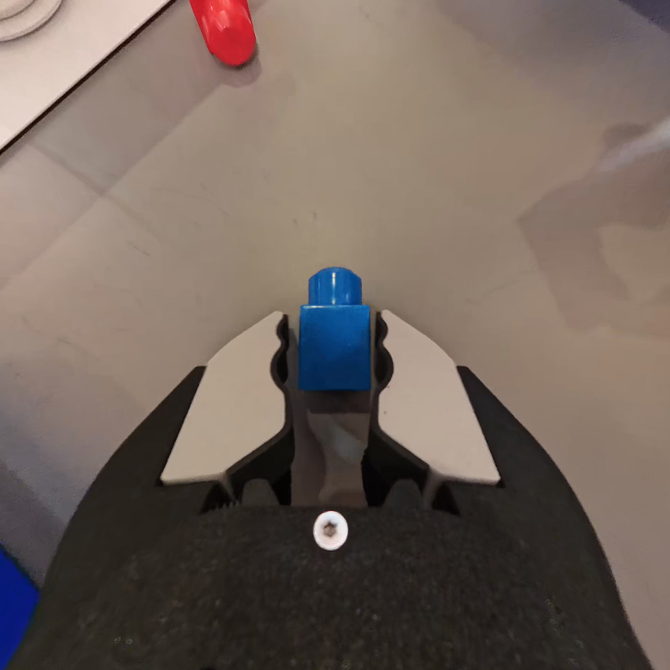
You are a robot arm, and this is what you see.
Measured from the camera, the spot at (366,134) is 7 inches away.
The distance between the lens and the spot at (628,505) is 6 inches.
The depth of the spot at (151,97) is 7 inches.
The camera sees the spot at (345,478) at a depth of 6 inches.
